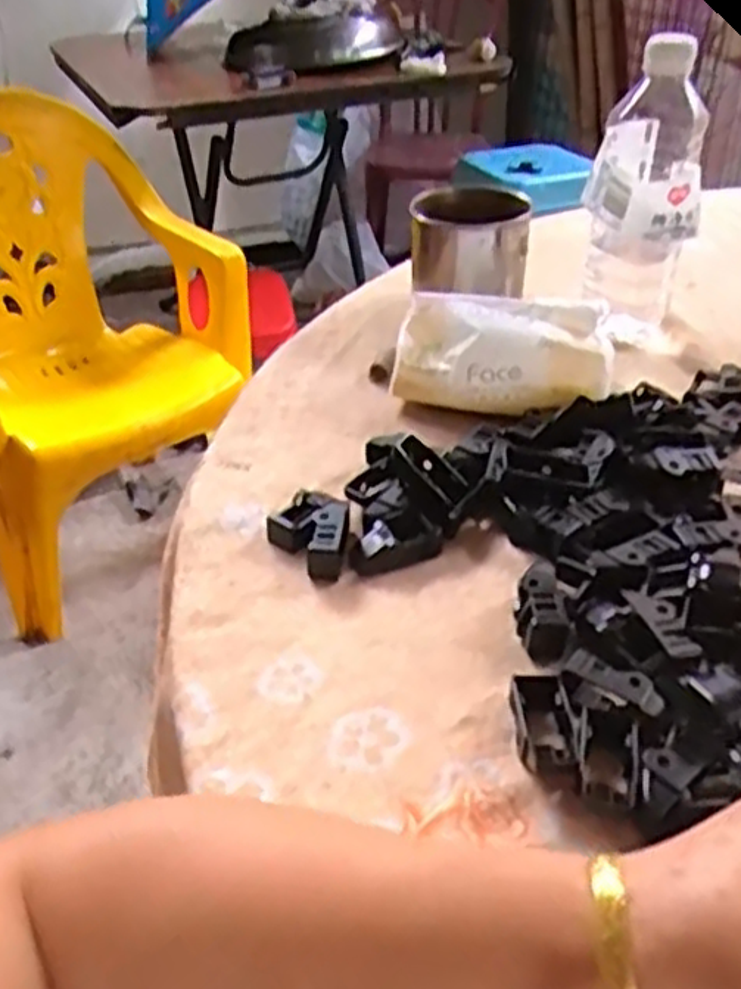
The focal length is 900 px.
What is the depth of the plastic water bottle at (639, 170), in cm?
66.4
